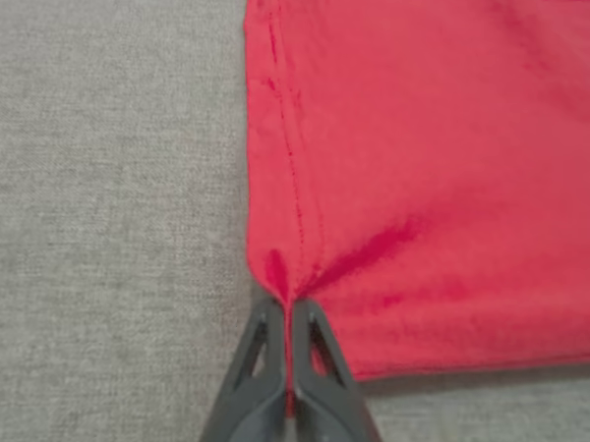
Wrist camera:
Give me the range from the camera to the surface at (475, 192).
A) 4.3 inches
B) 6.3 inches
B
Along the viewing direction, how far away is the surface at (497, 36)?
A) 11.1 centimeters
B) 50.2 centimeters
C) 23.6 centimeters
C
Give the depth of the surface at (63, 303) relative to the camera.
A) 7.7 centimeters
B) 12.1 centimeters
B
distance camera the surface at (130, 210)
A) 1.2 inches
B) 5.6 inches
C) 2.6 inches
B
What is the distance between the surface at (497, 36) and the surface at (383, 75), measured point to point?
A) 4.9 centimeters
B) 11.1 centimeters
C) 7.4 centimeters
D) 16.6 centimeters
C
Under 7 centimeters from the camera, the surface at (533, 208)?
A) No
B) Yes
A
